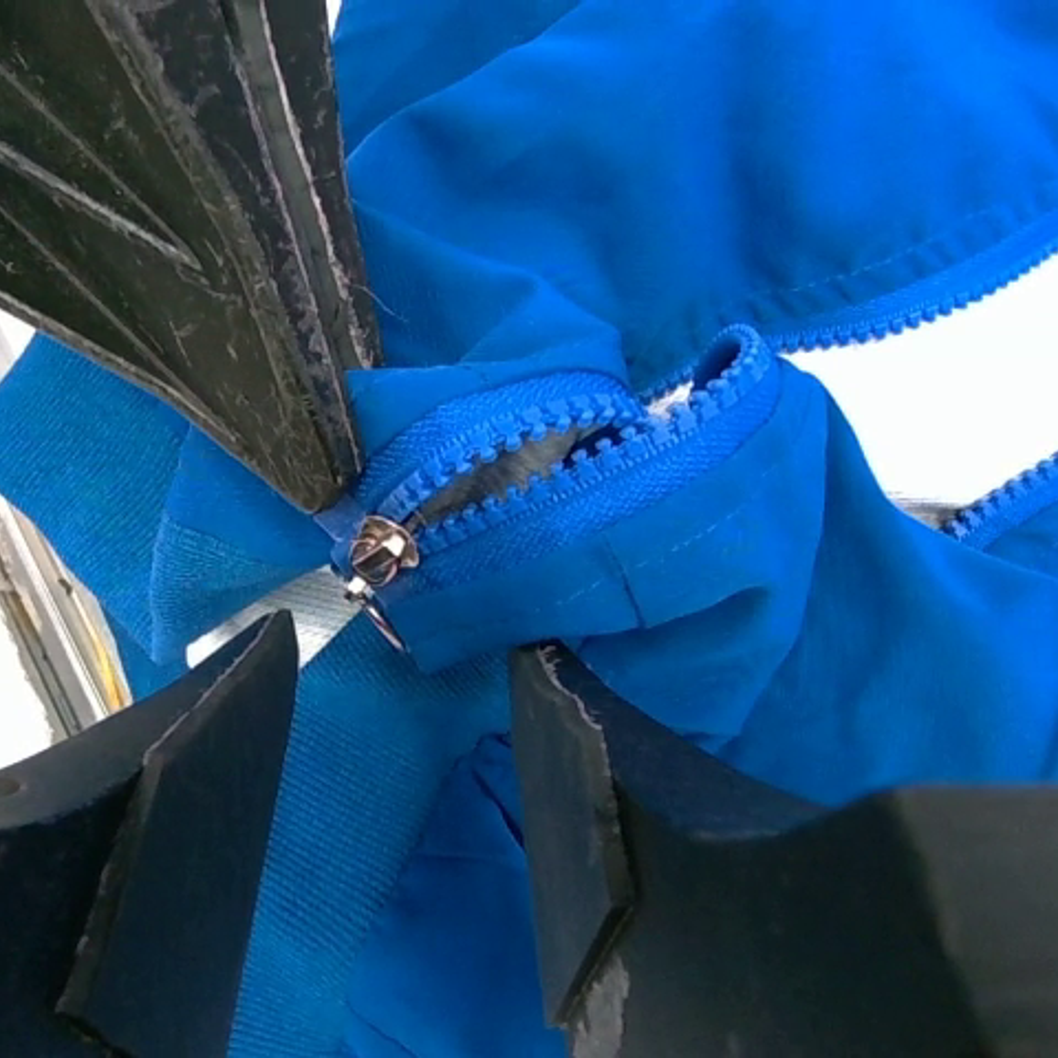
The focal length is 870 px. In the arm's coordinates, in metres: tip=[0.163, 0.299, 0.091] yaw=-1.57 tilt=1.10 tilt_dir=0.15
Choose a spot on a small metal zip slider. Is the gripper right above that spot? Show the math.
Small metal zip slider: pixel (384, 549)
Where the gripper would land: (400, 638)
Offset right in the picture ≈ 0.006 m
Offset up in the picture ≈ 0.010 m
Picture right, in the arm's axes = (cos(yaw), sin(yaw)) = (cos(-1.57), sin(-1.57)) = (0.001, -1.000)
Picture up, in the arm's axes = (-sin(yaw), cos(yaw)) = (1.000, 0.001)
Move = offset right × picture right + offset up × picture up = 0.006 × (0.001, -1.000) + 0.010 × (1.000, 0.001) = (0.010, -0.006) m
Target = tip + move = (0.163, 0.299) + (0.010, -0.006) = (0.173, 0.293) m
Length of the move = √(0.010² + (-0.006)²) = 0.012 m
Lined up (within 0.02 m)? 0.012 < 0.02, so yes
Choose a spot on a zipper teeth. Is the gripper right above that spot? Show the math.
Zipper teeth: pixel (649, 435)
Where the gripper would land: (400, 638)
Offset right in the picture ≈ 0.044 m
Offset up in the picture ≈ 0.024 m
Picture right, in the arm's axes = (cos(yaw), sin(yaw)) = (cos(-1.57), sin(-1.57)) = (0.001, -1.000)
Picture up, in the arm's axes = (-sin(yaw), cos(yaw)) = (1.000, 0.001)
Move = offset right × picture right + offset up × picture up = 0.044 × (0.001, -1.000) + 0.024 × (1.000, 0.001) = (0.024, -0.044) m
Target = tip + move = (0.163, 0.299) + (0.024, -0.044) = (0.187, 0.255) m
Length of the move = √(0.024² + (-0.044)²) = 0.050 m
Lined up (within 0.02 m)? 0.050 ≥ 0.02, so no
